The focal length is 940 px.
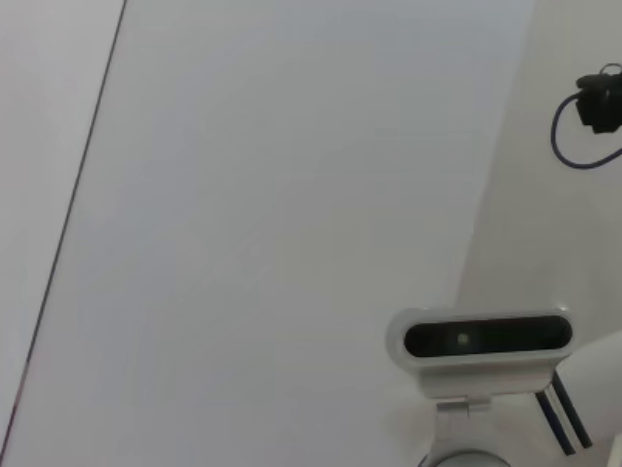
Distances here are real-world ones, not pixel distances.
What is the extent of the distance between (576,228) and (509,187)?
0.171 m

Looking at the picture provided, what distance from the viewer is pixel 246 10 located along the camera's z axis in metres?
0.957

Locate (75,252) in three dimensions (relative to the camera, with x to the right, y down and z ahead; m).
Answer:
(-0.231, 0.020, 0.945)

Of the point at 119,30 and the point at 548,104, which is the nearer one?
the point at 119,30

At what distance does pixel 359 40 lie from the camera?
955 millimetres

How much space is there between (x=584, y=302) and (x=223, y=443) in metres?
1.316

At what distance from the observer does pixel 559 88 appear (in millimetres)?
2084

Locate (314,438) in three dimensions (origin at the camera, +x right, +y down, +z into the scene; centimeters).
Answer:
(0.4, 20.4, 92.9)

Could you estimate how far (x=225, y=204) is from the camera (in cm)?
94.6

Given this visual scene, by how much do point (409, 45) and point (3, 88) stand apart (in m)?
0.389

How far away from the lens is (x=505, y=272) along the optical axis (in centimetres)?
206.4

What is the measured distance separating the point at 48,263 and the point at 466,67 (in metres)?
0.457

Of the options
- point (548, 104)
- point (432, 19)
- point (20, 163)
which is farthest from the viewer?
point (548, 104)

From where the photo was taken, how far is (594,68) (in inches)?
81.85

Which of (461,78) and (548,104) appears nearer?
(461,78)

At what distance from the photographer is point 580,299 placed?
205.0 centimetres

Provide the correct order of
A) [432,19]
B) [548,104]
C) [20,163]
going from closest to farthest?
[20,163], [432,19], [548,104]

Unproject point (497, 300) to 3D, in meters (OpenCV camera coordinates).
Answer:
(0.412, 0.149, 2.059)

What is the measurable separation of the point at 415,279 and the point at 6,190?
15.30 inches

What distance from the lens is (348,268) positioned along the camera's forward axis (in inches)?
37.05

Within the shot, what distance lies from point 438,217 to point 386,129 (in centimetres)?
10.3

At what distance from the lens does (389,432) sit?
931mm
